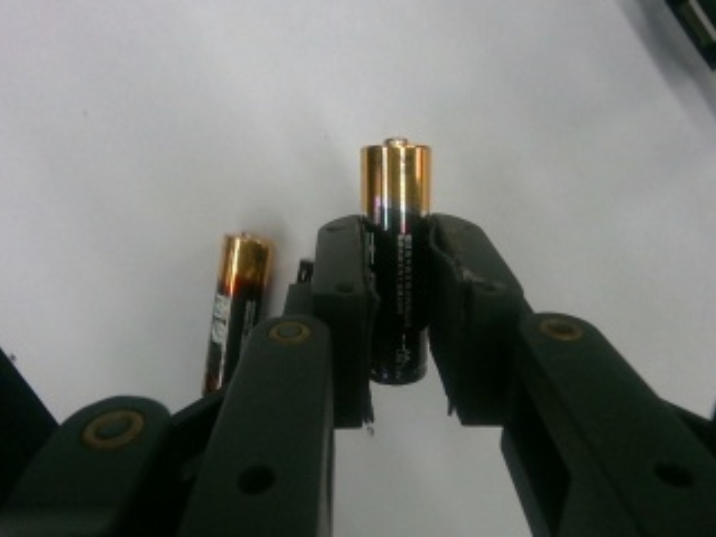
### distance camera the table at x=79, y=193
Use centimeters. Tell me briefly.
Close to 14.9 cm.

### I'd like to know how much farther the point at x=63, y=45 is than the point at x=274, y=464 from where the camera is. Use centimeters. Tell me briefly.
By about 9.3 cm.

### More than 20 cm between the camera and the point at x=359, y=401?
no

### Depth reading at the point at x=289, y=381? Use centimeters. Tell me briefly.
6.3 cm or so.

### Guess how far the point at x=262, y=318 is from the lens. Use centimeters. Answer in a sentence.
It's about 15.0 cm away.

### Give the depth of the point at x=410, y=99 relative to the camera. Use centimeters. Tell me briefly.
Depth: 14.0 cm.

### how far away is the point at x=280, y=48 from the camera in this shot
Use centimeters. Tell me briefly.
Looks like 14.1 cm.

